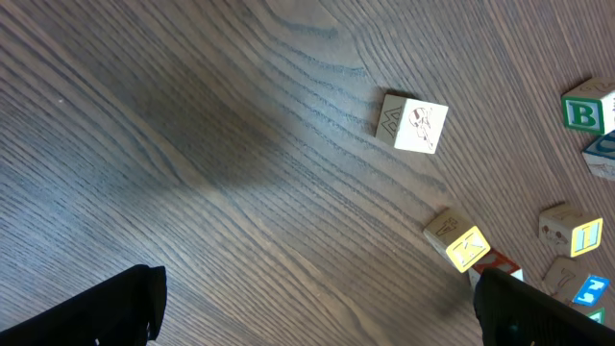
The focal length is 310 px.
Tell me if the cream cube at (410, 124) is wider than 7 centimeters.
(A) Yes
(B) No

B

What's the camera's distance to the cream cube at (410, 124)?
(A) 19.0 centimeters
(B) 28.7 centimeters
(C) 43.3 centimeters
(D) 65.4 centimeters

A

